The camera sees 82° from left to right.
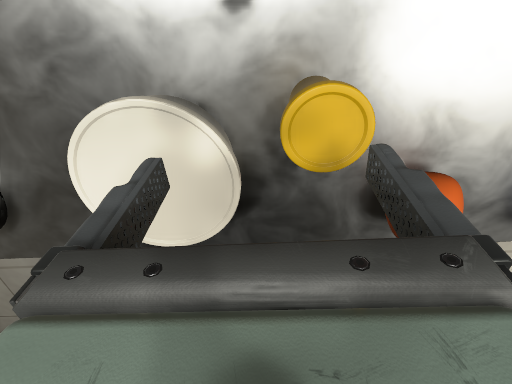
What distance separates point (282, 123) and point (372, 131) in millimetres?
60

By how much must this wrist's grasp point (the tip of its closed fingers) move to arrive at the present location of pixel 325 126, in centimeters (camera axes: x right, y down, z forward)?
(4.1, -3.0, 3.2)

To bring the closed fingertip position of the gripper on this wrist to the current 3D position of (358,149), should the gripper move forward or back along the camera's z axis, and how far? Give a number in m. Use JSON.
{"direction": "forward", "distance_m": 0.038}

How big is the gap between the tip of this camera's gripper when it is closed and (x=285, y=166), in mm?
131

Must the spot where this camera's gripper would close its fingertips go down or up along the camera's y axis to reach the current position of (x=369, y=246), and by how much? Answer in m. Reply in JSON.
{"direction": "down", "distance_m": 0.028}

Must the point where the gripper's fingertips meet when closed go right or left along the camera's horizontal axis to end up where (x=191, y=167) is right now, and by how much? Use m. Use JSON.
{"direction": "left", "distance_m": 0.057}

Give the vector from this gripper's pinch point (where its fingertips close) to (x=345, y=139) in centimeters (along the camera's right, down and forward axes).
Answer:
(5.6, -2.2, 3.6)

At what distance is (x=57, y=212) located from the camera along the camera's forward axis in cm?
33.4

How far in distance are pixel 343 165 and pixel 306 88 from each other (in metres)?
0.060

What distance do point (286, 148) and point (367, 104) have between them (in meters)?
0.058

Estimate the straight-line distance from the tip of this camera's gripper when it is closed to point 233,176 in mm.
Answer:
82

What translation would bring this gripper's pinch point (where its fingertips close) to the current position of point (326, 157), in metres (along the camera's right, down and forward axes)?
(0.045, -0.010, 0.044)

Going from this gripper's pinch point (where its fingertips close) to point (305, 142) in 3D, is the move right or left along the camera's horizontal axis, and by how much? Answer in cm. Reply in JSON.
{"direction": "right", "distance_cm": 2.9}

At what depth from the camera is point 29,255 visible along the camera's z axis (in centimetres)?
37.5

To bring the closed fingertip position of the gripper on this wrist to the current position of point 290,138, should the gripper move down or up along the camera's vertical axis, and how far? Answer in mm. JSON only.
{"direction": "up", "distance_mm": 23}

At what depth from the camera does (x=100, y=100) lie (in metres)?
0.262

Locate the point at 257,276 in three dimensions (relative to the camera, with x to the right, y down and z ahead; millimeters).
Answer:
(0, 20, 69)

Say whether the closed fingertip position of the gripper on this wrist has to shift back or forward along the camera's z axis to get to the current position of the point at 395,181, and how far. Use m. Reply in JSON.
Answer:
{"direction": "back", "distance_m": 0.041}

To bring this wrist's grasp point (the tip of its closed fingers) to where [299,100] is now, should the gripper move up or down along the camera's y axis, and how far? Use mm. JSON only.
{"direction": "up", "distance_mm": 43}

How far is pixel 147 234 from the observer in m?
0.283
